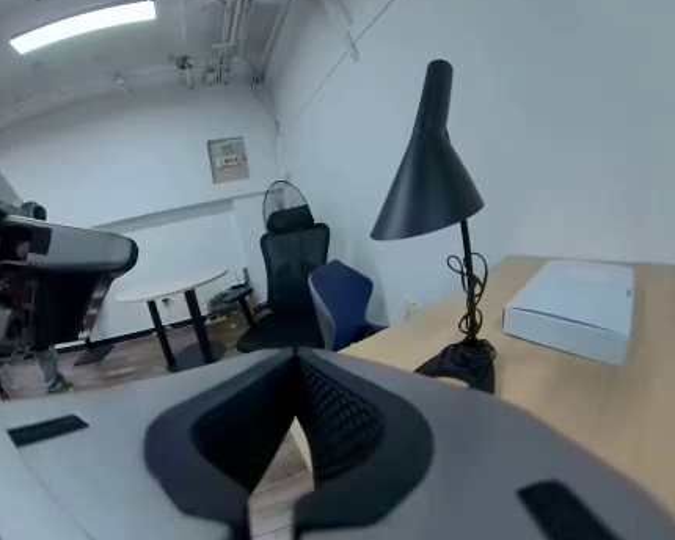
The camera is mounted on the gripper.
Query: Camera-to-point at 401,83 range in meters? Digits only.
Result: 1.0
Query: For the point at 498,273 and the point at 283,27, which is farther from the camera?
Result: point at 283,27
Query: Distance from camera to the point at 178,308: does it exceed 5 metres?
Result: No
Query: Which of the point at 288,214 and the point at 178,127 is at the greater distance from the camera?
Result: point at 178,127
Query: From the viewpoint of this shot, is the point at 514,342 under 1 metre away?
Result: Yes
